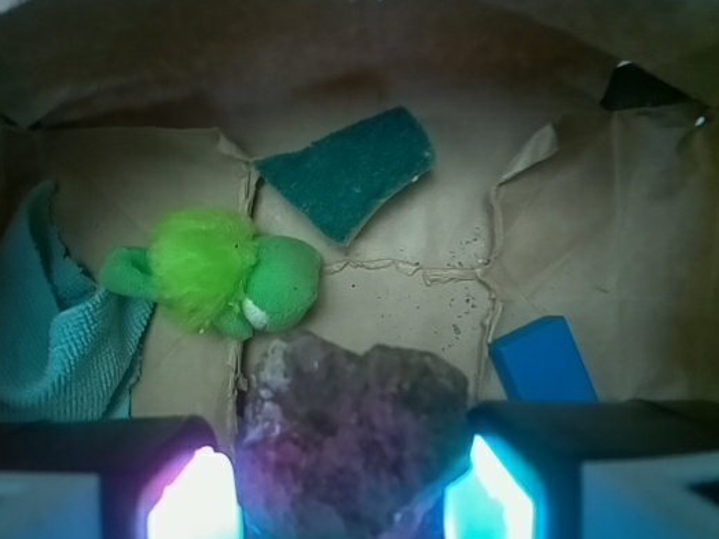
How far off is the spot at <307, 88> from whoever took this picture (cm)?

18

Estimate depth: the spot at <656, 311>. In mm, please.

178

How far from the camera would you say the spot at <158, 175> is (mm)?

179

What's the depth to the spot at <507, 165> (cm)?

19

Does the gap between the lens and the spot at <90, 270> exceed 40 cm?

No

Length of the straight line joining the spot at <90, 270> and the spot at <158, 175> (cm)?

5

